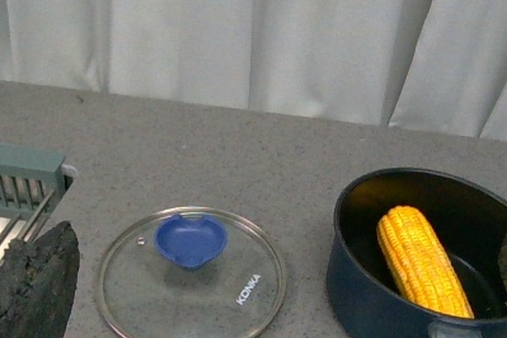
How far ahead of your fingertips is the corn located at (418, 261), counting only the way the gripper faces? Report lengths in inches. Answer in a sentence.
To be level with the corn located at (418, 261), the gripper must still advance 9.0in.

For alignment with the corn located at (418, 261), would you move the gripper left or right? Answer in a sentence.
Relative to my fingers, the corn located at (418, 261) is on my right.

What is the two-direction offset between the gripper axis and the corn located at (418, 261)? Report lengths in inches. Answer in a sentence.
The alignment correction needed for the corn located at (418, 261) in the gripper frame is 5.3in right and 8.5in down.

